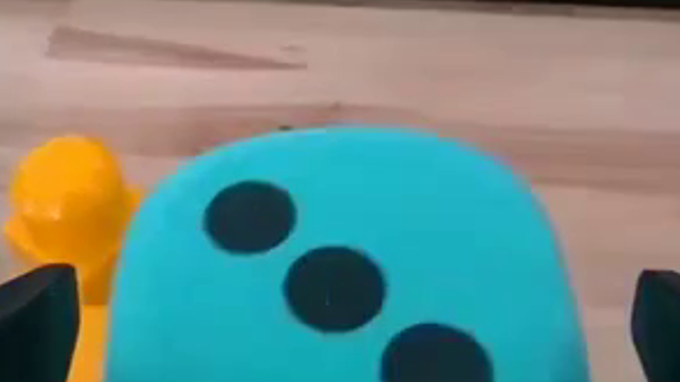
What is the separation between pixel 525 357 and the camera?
111 millimetres

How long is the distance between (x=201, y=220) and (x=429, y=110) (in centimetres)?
15.8

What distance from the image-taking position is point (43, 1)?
0.314 m

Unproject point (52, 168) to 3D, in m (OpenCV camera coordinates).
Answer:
(-0.069, -0.005, 0.178)

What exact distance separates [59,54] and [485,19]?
17.0 cm

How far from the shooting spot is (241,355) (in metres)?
0.109

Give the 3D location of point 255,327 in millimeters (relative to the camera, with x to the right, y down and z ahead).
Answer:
(-13, 20, 111)

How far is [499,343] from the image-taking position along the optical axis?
112 millimetres

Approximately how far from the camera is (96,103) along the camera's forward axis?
0.274 meters

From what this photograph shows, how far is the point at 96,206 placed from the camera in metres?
0.178

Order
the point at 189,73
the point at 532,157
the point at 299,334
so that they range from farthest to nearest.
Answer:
the point at 189,73
the point at 532,157
the point at 299,334

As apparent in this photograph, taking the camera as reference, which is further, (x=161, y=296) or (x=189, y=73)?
(x=189, y=73)

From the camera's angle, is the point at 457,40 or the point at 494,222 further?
the point at 457,40

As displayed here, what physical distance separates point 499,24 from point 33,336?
247mm

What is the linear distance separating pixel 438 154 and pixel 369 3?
18.4 centimetres

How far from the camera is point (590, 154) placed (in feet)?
0.838

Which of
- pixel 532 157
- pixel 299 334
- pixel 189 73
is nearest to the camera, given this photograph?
pixel 299 334

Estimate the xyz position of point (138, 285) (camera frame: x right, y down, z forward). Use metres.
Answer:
(-0.032, 0.015, 0.117)

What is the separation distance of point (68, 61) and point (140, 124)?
50 millimetres

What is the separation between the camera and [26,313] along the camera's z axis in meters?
0.088

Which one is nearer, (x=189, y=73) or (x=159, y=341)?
(x=159, y=341)

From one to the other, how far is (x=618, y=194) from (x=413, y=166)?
13.2 cm

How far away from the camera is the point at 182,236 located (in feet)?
0.402
